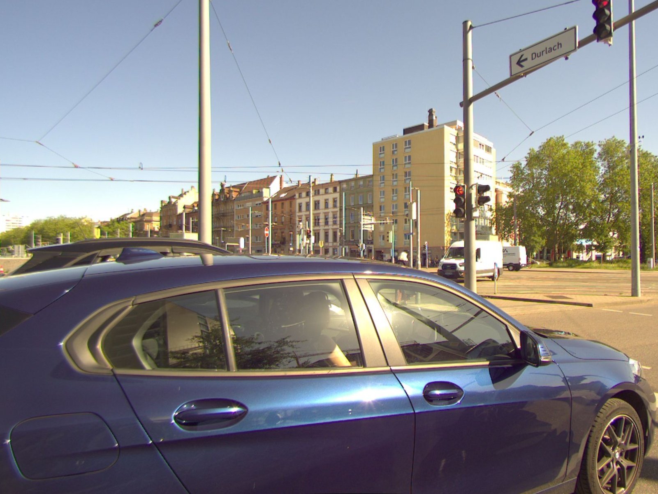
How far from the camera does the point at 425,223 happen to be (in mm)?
68894

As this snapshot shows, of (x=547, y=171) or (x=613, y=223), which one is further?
(x=613, y=223)

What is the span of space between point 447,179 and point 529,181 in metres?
14.1

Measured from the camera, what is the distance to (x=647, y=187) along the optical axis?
48.0m

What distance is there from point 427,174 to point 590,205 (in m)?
25.6

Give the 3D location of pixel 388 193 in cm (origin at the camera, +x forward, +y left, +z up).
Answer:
(7483, -1119, 958)

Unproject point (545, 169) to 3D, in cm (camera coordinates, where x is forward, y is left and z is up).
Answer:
(6318, -3498, 1200)

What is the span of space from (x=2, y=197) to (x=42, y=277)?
32.5 meters

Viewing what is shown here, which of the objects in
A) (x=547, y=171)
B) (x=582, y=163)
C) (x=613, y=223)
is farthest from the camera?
(x=613, y=223)

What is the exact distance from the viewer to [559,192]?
6178cm

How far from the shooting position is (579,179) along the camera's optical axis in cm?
5465

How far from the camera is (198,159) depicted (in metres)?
8.74

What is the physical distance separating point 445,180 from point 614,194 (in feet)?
91.4

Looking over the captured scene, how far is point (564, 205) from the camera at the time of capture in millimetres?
63196

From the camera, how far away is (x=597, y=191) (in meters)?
56.7

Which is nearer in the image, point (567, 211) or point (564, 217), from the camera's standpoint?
point (564, 217)

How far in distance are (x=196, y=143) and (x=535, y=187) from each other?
6534cm

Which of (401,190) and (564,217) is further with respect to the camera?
(401,190)

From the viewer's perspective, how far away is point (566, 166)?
2187 inches

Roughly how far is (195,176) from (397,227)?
66349mm

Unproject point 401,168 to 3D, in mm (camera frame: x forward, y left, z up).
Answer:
(72891, -13366, 13548)

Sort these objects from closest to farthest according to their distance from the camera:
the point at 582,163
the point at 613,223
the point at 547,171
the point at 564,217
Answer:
the point at 582,163
the point at 547,171
the point at 564,217
the point at 613,223

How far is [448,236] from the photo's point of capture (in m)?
67.7
